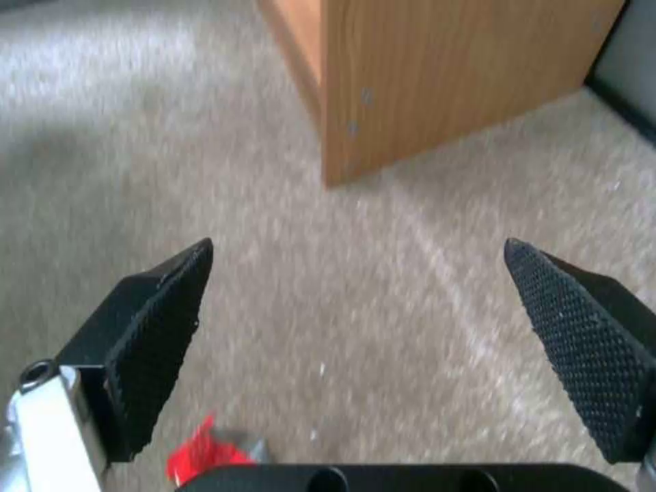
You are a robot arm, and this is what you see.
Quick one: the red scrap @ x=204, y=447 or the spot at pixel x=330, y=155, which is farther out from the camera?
the spot at pixel x=330, y=155
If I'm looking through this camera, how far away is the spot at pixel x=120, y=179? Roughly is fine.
~30 centimeters
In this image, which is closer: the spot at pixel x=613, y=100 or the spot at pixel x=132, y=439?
the spot at pixel x=132, y=439
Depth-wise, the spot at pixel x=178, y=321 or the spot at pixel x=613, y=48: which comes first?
the spot at pixel x=178, y=321
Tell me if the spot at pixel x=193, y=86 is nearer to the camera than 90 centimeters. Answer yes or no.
yes
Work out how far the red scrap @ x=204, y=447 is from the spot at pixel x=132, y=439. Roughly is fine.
~14 centimeters
